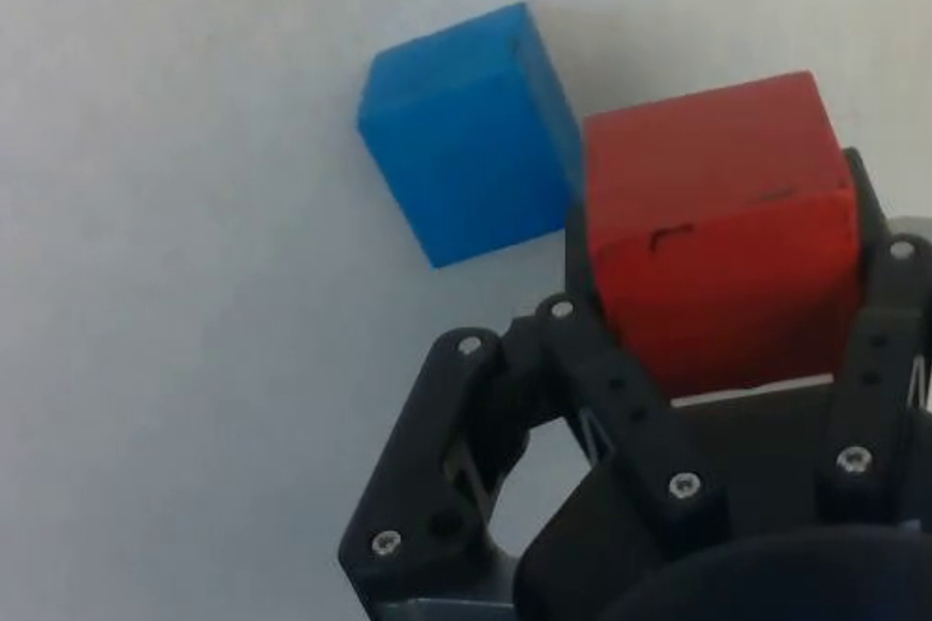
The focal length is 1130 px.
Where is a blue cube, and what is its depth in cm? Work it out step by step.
Pixel: (466, 131)
Edge pixels: (433, 34), (510, 245)
Size in the image = √((510 − 433)² + (245 − 34)²) = 225 px
Actual size ≈ 6.7 cm
Depth = focal length × actual size / size in the image = 1130 × 6.7 / 225 = 33.6 cm
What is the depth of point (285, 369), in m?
0.420
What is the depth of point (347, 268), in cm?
39.3
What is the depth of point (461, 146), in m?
0.311
